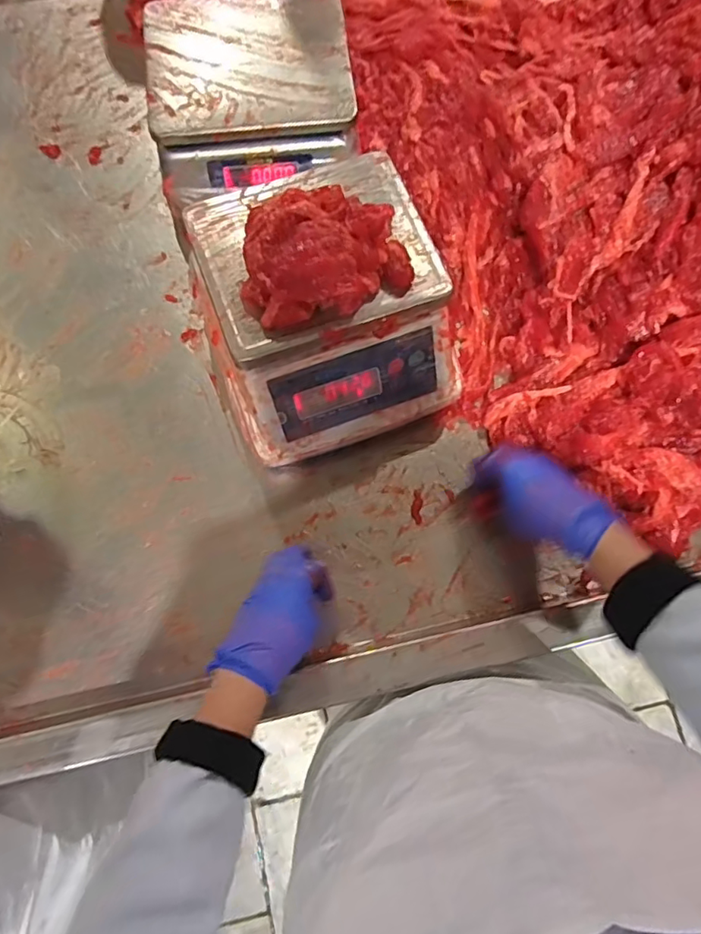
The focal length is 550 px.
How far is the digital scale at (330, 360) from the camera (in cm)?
55.0
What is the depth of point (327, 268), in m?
0.45
